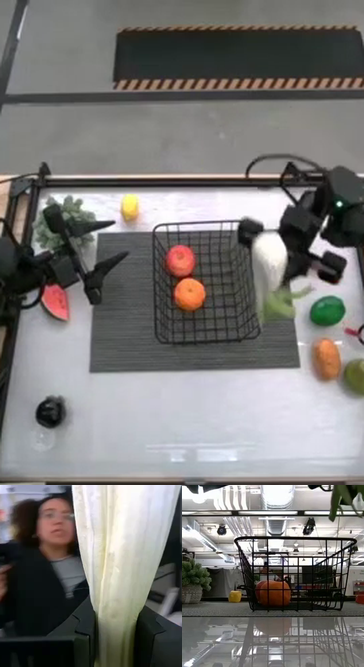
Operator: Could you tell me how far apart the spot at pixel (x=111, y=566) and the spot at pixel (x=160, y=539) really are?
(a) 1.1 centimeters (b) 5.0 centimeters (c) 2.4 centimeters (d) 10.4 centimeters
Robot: (c)
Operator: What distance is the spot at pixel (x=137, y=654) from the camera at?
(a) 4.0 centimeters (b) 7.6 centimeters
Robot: (b)
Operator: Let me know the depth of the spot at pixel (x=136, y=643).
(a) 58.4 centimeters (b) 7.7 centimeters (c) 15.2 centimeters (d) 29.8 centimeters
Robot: (b)
